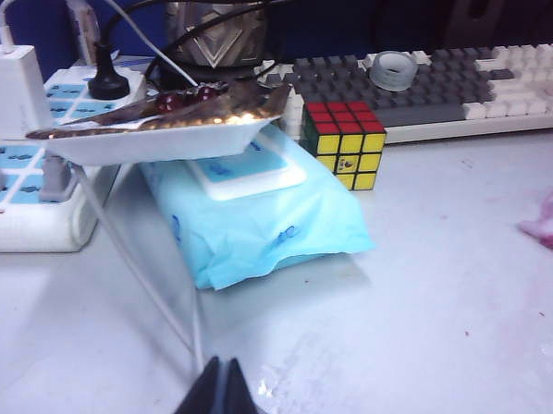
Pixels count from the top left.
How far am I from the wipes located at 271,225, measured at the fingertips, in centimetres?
about 15.4 centimetres
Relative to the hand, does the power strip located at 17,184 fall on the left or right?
left
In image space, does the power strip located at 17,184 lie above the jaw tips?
yes
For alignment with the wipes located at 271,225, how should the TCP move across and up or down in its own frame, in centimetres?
right: 1.2 centimetres; down: 5.7 centimetres
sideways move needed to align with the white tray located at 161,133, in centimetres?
left: 4.4 centimetres
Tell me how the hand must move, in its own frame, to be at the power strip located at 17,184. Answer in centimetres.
left: 16.7 centimetres; down: 5.9 centimetres; forward: 19.7 centimetres
